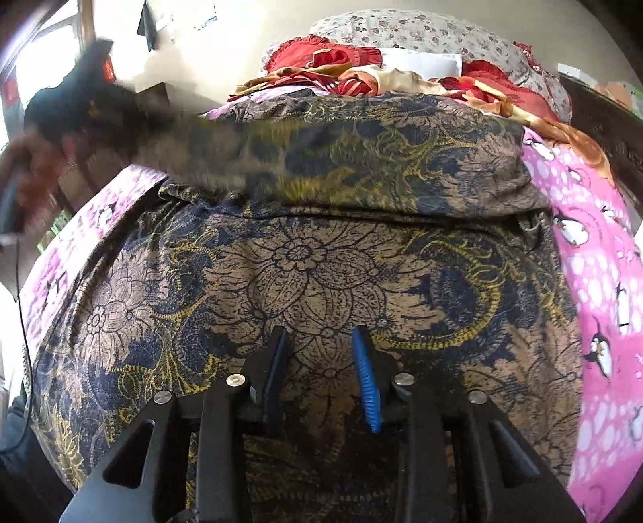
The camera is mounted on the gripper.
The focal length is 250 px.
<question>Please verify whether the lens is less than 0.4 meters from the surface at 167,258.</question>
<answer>Yes.</answer>
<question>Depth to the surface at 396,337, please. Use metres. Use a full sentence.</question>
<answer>The surface at 396,337 sits 0.116 meters from the camera.</answer>
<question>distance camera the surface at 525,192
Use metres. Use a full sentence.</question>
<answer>The distance from the camera to the surface at 525,192 is 0.135 meters.</answer>
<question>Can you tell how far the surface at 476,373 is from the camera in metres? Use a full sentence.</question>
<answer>Seen from the camera, the surface at 476,373 lies at a depth of 0.096 meters.</answer>
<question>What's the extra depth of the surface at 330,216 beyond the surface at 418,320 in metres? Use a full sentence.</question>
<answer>Seen from the camera, the surface at 330,216 lies further off than the surface at 418,320 by about 0.055 meters.</answer>
